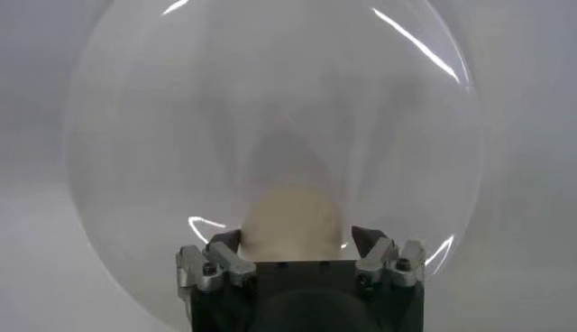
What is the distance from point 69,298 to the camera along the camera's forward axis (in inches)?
9.48

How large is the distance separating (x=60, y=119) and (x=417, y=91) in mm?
294

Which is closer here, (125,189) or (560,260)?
(125,189)

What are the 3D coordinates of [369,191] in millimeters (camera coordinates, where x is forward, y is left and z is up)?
(248, -65, -17)

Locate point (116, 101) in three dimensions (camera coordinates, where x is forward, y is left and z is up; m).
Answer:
(0.226, 0.134, 0.054)

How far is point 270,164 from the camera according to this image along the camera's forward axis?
0.246 m

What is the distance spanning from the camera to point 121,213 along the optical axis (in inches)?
9.12

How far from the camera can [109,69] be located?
222 mm

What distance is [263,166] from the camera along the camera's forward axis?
9.66 inches

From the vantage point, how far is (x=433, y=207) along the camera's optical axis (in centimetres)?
24.8

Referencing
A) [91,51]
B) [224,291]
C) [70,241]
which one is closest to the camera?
[224,291]

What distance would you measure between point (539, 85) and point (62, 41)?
409mm

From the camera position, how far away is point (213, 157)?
0.796 feet

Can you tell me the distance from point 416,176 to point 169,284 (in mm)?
220

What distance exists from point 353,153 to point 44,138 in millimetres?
255

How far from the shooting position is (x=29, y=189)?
24.0 cm

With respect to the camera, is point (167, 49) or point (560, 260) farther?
point (560, 260)

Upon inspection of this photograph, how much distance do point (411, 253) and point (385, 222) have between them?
80 millimetres

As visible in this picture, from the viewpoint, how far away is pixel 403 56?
242mm

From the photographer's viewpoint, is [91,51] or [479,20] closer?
[91,51]

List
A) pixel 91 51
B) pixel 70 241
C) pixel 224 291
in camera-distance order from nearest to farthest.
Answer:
1. pixel 224 291
2. pixel 91 51
3. pixel 70 241

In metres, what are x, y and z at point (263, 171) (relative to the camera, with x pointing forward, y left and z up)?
(0.245, 0.022, 0.000)

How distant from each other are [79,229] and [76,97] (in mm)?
106
